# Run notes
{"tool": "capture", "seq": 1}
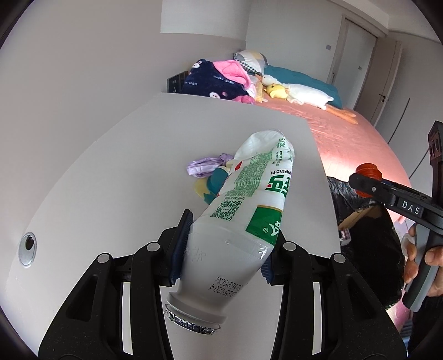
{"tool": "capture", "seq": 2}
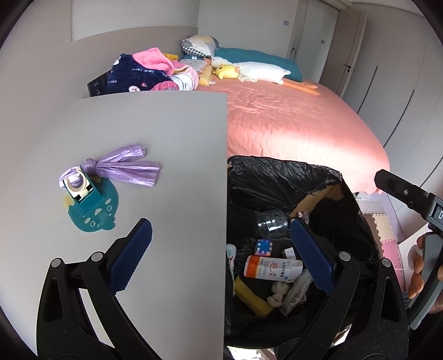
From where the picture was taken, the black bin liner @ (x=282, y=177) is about 40 cm away.
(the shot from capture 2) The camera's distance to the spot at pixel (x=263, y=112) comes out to 98 cm.
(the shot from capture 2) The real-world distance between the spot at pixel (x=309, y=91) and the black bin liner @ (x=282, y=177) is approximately 146 cm.
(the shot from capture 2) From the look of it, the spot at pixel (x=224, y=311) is 12 cm from the camera.
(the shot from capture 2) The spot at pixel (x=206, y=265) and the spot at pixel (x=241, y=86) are 136 cm apart.
